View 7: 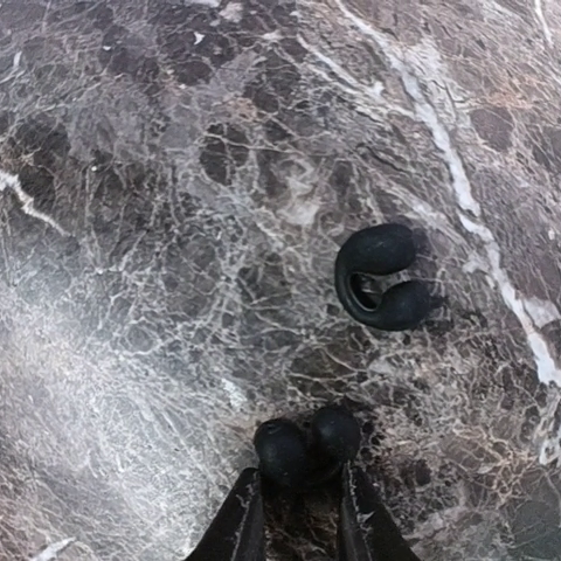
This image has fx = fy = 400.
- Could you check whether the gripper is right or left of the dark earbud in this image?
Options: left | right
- left
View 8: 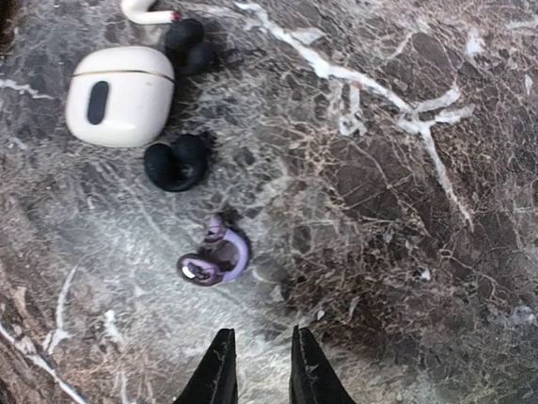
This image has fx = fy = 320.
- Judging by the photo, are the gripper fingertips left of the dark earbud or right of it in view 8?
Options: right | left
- right
